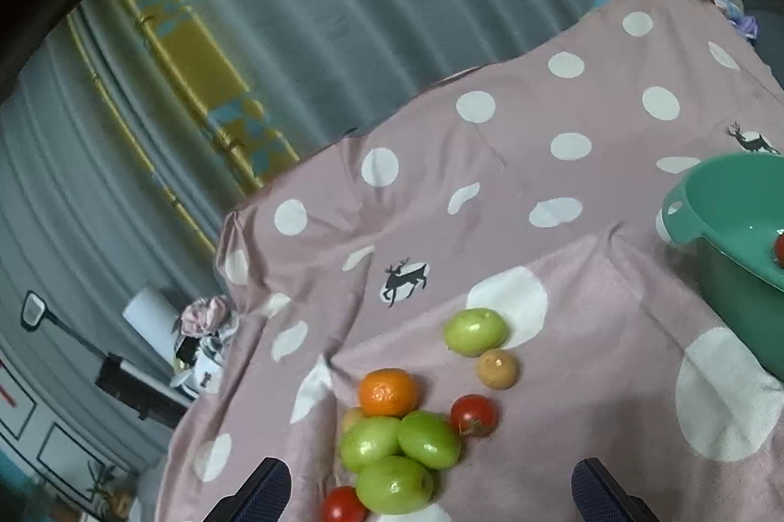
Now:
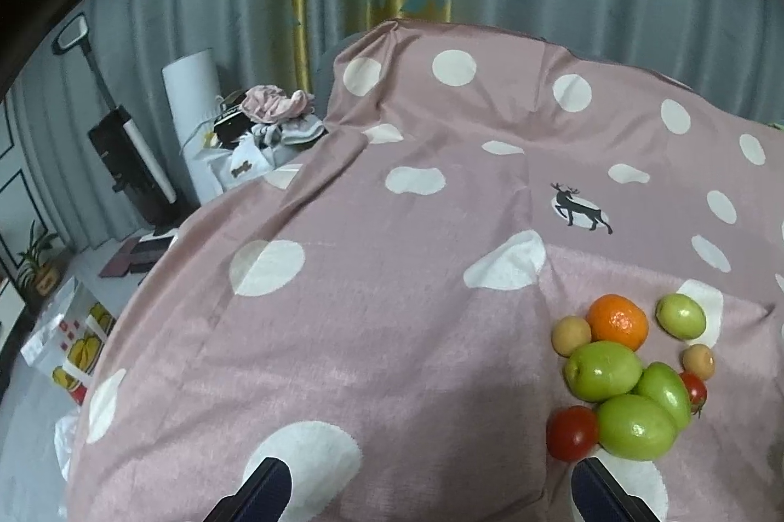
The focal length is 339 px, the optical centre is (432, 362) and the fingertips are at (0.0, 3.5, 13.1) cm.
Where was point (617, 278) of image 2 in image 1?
[412, 336]
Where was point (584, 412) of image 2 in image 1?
[342, 490]
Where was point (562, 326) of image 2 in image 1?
[344, 422]
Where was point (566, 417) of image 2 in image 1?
[329, 500]
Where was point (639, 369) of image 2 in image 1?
[389, 431]
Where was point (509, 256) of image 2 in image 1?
[302, 389]
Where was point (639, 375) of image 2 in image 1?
[392, 436]
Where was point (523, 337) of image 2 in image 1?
[303, 451]
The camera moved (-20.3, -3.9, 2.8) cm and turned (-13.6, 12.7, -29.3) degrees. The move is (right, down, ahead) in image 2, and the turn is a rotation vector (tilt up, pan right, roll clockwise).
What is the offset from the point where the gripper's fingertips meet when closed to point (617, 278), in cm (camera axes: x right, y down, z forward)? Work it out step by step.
Same point in image 1: (412, 336)
Lens distortion: too large to triangulate
Depth ≈ 23.1 cm
Right of the camera ≈ 14.5 cm
Down from the camera ≈ -6.6 cm
Offset = (right, down, depth) - fingertips = (14.5, -6.6, 23.1) - (0.0, 3.5, 13.1) = (14.5, -10.1, 10.0) cm
If I closed now, would that point be between the fingertips? no
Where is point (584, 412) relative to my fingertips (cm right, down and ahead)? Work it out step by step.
Same point in image 1: (342, 490)
Lens distortion: too large to triangulate
Depth ≈ 16.2 cm
Right of the camera ≈ 7.9 cm
Down from the camera ≈ 2.6 cm
Offset = (right, down, depth) - fingertips = (7.9, 2.6, 16.2) - (0.0, 3.5, 13.1) = (7.9, -0.9, 3.1) cm
If I closed now, would that point be between the fingertips? no
